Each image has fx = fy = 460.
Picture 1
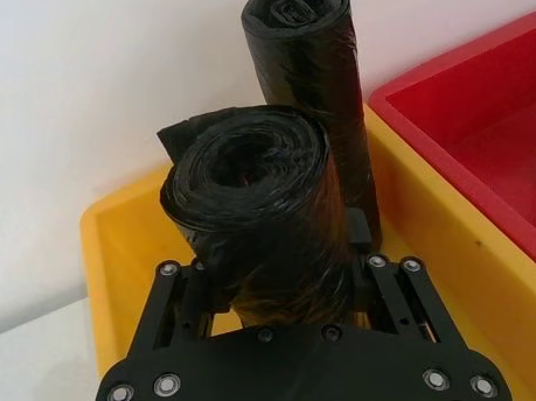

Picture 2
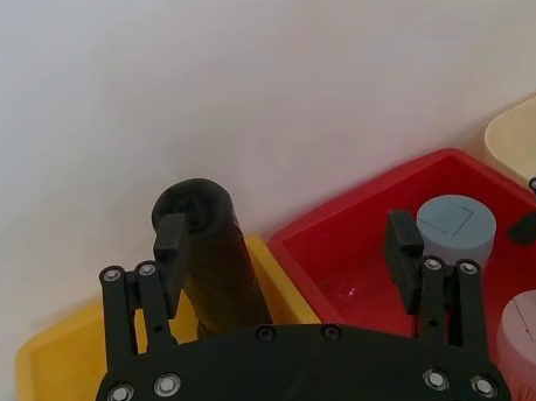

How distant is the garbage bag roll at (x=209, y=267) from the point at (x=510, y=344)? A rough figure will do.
Roughly 0.16 meters.

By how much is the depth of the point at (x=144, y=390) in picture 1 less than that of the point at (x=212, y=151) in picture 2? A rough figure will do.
0.19 meters.

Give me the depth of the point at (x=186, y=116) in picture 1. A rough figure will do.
Roughly 0.26 meters.

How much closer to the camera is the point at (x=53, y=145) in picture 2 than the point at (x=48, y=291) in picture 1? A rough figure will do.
0.06 meters.

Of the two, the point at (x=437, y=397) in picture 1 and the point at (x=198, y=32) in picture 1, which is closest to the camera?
The point at (x=437, y=397) in picture 1.

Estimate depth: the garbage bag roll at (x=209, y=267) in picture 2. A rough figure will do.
Roughly 0.23 meters.

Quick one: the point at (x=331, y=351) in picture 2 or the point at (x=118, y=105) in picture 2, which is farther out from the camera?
The point at (x=118, y=105) in picture 2.

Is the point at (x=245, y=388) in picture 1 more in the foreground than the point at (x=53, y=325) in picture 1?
Yes.

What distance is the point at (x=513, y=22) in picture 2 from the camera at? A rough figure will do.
Roughly 0.36 meters.

